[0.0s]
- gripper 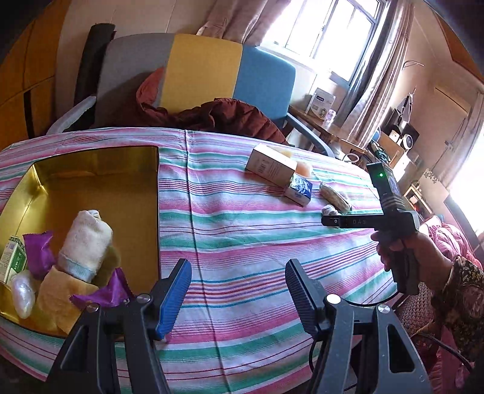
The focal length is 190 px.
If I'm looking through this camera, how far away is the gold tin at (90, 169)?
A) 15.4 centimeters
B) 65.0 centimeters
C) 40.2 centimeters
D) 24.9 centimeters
D) 24.9 centimeters
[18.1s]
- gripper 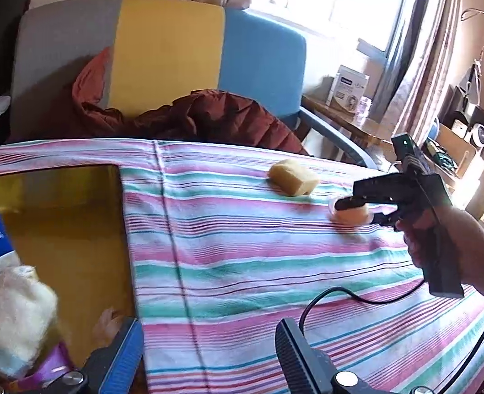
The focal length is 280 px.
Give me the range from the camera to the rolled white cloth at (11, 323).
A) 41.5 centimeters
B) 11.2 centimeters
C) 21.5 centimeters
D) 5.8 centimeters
B) 11.2 centimeters
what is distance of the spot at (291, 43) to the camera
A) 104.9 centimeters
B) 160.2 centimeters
A) 104.9 centimeters
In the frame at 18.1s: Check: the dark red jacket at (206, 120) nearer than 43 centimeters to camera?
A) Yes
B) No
B) No
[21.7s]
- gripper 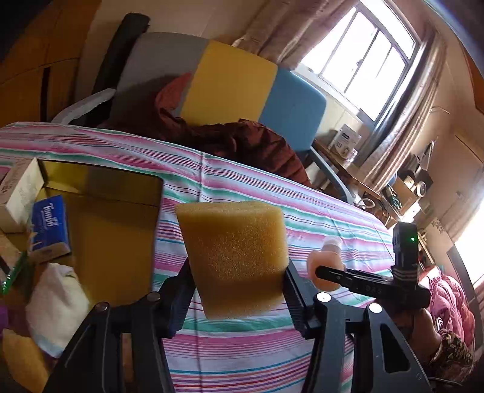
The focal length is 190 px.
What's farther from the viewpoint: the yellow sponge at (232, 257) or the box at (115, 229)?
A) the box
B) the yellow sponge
A) the box
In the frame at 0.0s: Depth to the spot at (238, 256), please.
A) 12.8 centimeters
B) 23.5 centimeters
B) 23.5 centimeters
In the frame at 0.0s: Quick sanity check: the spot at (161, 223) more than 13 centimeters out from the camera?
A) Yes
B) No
A) Yes
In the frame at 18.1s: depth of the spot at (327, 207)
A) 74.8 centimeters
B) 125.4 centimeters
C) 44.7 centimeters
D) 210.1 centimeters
C) 44.7 centimeters
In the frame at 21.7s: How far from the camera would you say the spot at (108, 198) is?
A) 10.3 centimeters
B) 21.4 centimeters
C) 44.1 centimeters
B) 21.4 centimeters
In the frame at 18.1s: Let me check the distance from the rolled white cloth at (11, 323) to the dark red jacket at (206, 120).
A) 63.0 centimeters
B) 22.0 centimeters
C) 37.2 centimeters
A) 63.0 centimeters
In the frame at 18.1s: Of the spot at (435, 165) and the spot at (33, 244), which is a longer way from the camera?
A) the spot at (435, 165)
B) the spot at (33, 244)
A) the spot at (435, 165)
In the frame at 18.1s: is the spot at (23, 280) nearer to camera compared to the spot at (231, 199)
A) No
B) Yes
B) Yes
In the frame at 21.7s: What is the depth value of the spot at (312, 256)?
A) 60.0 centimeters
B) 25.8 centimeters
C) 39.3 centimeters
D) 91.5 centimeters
B) 25.8 centimeters
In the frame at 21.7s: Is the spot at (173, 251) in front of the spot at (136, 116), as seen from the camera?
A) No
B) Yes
B) Yes
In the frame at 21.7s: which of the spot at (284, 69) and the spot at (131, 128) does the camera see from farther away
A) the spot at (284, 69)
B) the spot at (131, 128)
A) the spot at (284, 69)
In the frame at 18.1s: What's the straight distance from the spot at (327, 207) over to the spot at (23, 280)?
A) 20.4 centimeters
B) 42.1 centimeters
B) 42.1 centimeters
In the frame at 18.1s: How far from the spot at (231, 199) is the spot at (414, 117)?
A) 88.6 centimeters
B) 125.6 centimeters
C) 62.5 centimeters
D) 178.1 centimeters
D) 178.1 centimeters
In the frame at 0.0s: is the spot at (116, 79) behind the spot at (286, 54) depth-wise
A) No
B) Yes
A) No
